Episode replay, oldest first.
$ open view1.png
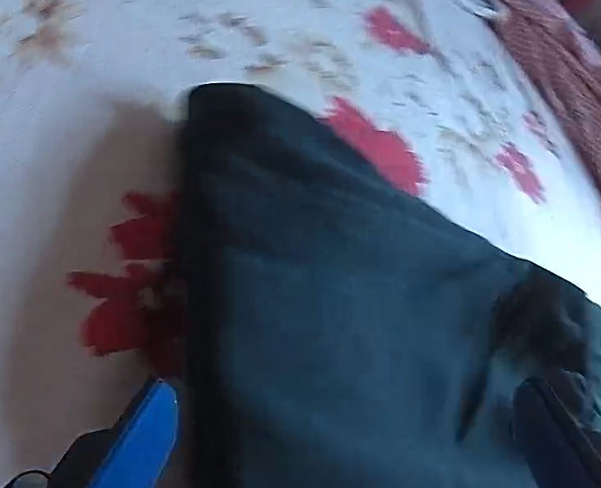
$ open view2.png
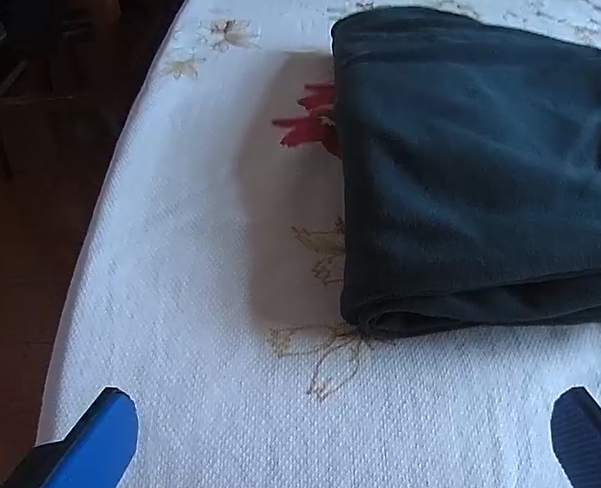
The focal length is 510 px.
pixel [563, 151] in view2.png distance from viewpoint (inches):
9.2
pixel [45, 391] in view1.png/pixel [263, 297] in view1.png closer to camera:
pixel [45, 391] in view1.png
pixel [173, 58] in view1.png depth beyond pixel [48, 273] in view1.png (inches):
4.0
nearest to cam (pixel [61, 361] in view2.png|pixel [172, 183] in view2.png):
pixel [61, 361] in view2.png
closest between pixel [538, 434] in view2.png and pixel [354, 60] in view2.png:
pixel [538, 434] in view2.png
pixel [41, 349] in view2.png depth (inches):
31.0
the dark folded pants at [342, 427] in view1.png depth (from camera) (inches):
6.8
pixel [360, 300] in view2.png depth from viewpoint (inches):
7.5
